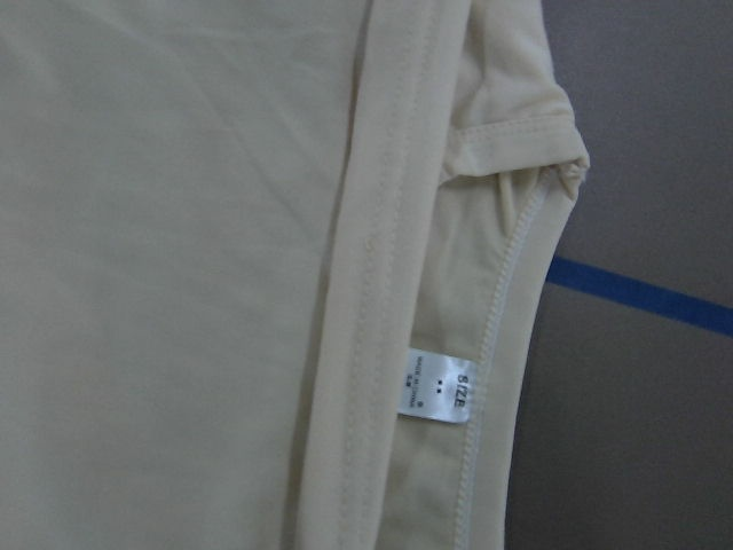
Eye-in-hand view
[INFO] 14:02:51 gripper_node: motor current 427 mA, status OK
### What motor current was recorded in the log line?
The log recorded a motor current of 427 mA.

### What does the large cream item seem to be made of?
Soft, thin fabric

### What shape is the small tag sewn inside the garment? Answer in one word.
Rectangular

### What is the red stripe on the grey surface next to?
The stripe is blue, not red; it's beside the garment.

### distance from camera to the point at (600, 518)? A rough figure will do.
The depth is 7 in.

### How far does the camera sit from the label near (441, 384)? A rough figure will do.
Its depth is about 7 in.

